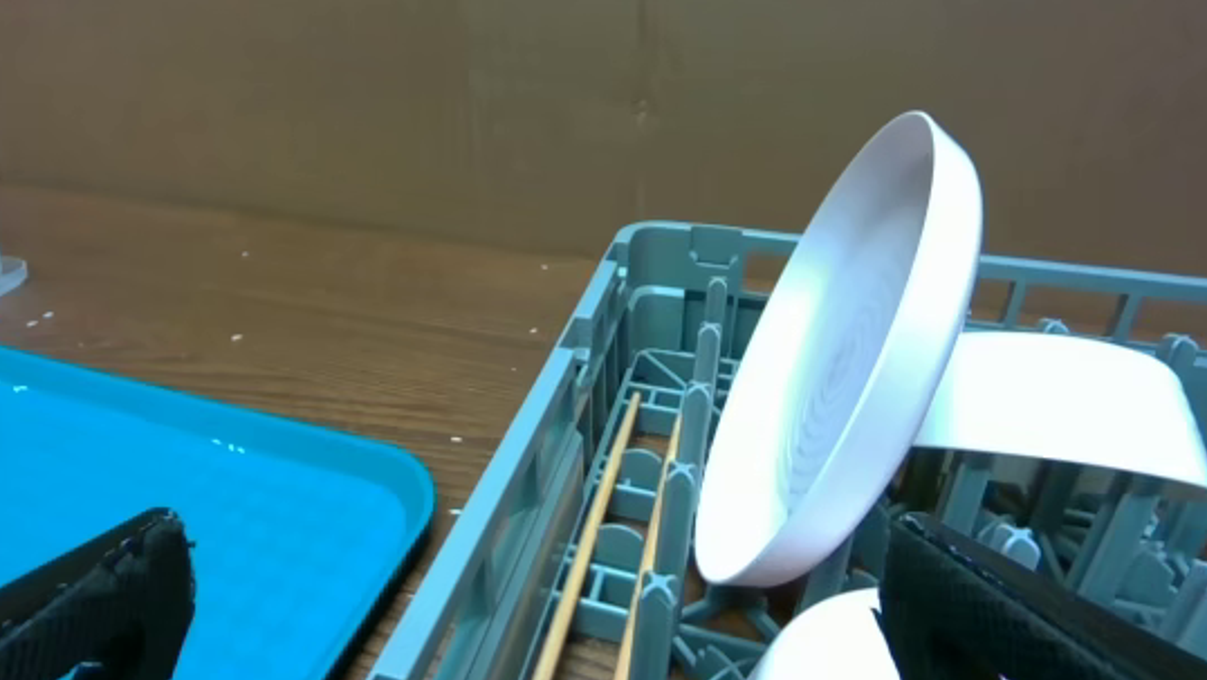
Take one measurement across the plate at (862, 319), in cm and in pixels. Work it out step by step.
Physical size ≈ 15.0 cm
Edges: (746, 585), (944, 132)
Size in pixels = √((944 - 746)² + (585 - 132)²) = 494 px
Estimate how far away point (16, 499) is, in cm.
36.5
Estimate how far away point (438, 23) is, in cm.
61.3
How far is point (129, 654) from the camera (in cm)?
8.2
